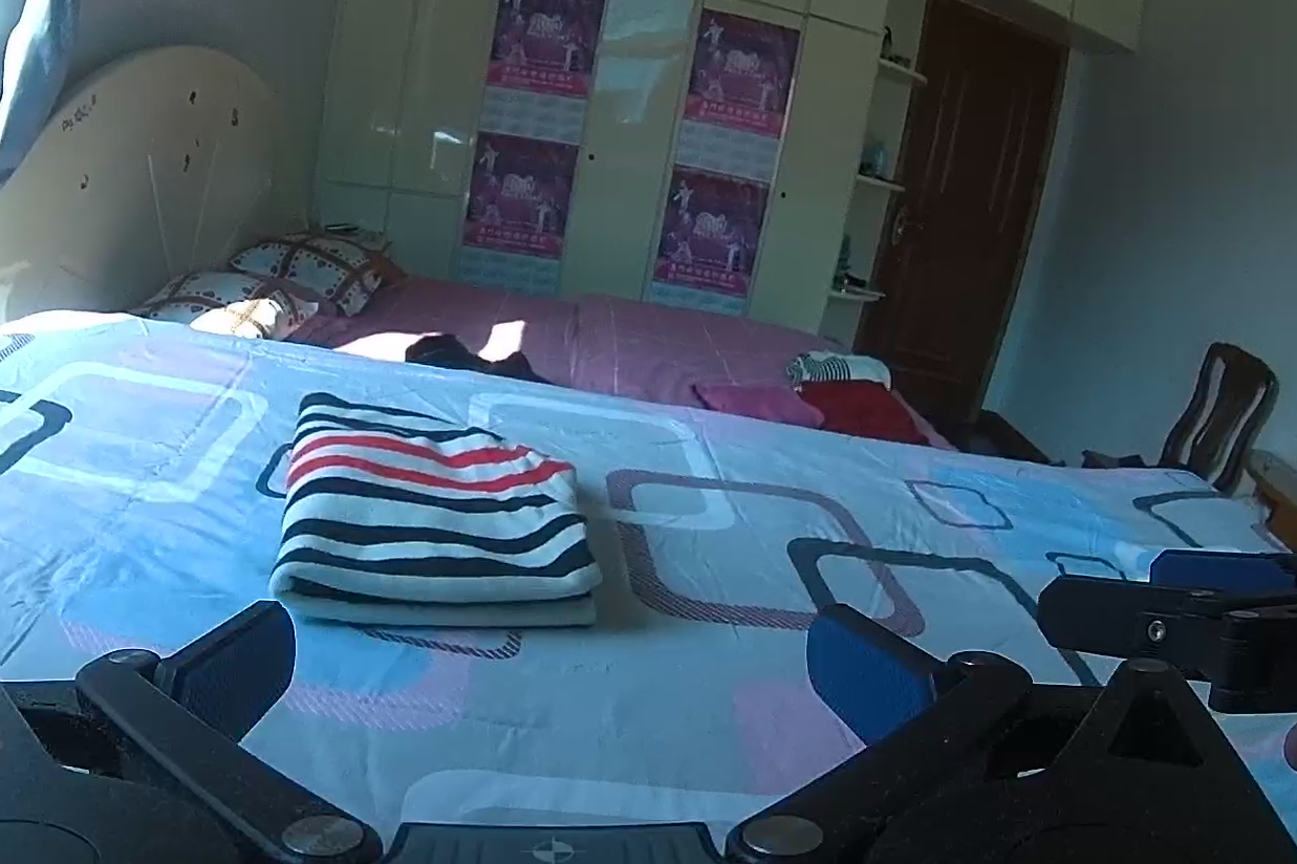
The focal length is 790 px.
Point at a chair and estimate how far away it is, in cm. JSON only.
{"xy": [1214, 418], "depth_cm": 213.9}
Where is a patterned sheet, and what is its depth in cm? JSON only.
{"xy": [28, 535], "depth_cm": 50.9}
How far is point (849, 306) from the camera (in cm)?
351.1
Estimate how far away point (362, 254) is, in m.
2.27
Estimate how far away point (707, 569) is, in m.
0.66
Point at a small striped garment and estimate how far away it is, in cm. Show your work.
Location: (434, 515)
Opposite edges: (283, 506), (586, 522)
Size in the image = √((586 − 283)² + (522 − 506)²) = 303 px
Actual size ≈ 22.5 cm
Depth = focal length × actual size / size in the image = 790 × 22.5 / 303 = 58.7 cm
